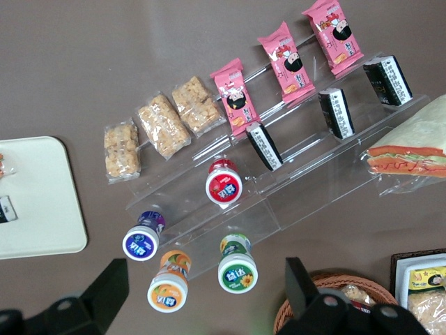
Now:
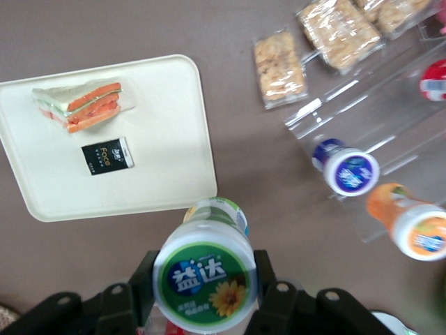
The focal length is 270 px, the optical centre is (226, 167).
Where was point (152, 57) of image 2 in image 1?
[29, 135]
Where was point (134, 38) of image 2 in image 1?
[12, 121]
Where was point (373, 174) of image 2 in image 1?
[153, 246]
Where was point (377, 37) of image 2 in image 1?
[184, 136]
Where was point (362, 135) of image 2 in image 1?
[199, 200]
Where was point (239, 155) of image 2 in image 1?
[104, 213]
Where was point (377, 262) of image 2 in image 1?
[225, 299]
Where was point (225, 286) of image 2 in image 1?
out of view
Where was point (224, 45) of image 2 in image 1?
[85, 129]
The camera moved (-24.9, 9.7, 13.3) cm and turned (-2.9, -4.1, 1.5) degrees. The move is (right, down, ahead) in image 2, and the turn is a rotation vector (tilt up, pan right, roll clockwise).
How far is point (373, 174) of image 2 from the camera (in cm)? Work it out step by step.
Match in image 1: (153, 246)
Lens distortion: small
Without the rotation = (153, 246) rotated by (2.9, 4.1, -1.5) degrees = (176, 232)
Disparity in x = 176 - 373 = -197 px
Pixels from centre = 176 - 226 = -50 px
Depth = (focal length · move right - pixels from centre · move ahead) / disparity = (270 · (-24.9) - (-50) · 13.3) / (-197) = (-6723 - (-665)) / (-197) = -6058 / (-197) = 30.8 cm
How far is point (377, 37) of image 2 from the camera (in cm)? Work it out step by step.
Match in image 1: (184, 136)
Lens distortion: small
Without the rotation = (184, 136) rotated by (2.9, 4.1, -1.5) degrees = (202, 123)
Disparity in x = 202 - 377 = -175 px
Pixels from centre = 202 - 226 = -24 px
Depth = (focal length · move right - pixels from centre · move ahead) / disparity = (270 · (-24.9) - (-24) · 13.3) / (-175) = (-6723 - (-319.2)) / (-175) = -6403.8 / (-175) = 36.6 cm
